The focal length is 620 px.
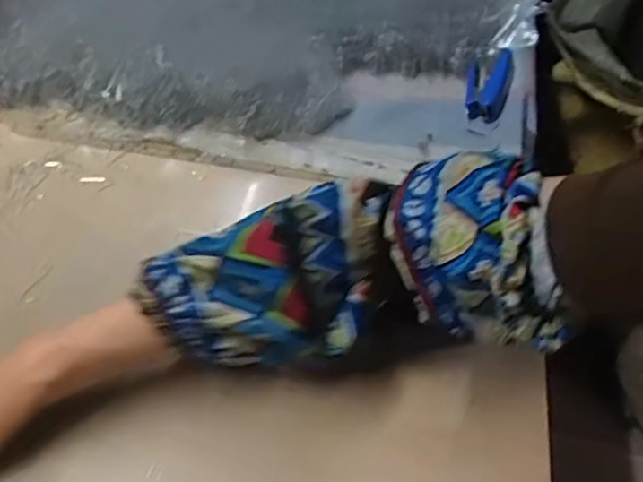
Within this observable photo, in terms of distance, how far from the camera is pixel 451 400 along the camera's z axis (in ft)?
1.283

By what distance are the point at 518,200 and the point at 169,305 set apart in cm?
18.9

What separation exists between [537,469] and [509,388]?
0.051 meters

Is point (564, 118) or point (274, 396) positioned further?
point (564, 118)

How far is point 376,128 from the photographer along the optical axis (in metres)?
0.580

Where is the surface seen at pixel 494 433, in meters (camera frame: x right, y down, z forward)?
(0.106, 0.118, 0.377)

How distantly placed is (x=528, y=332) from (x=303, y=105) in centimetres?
33.4

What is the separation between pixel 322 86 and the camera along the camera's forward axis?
57.7 cm

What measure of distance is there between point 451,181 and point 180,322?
0.164 meters

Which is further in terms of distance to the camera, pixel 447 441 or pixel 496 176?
pixel 447 441

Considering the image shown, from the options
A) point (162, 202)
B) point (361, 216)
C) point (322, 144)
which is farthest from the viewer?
point (322, 144)

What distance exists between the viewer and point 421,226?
319 millimetres

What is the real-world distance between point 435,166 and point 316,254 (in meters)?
0.080

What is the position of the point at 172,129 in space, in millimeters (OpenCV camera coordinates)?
(-131, -98, 553)

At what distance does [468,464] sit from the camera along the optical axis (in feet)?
1.209

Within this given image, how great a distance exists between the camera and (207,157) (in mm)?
539

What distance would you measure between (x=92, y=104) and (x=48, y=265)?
171mm

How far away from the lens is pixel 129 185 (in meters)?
0.512

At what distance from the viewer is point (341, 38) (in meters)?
0.627

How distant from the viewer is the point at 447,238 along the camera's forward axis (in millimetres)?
314

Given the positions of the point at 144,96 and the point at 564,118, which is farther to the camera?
the point at 564,118

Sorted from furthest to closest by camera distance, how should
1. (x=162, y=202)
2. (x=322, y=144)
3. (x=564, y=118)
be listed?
(x=564, y=118) → (x=322, y=144) → (x=162, y=202)

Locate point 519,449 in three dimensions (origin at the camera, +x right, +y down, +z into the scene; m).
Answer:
(0.119, 0.125, 0.369)
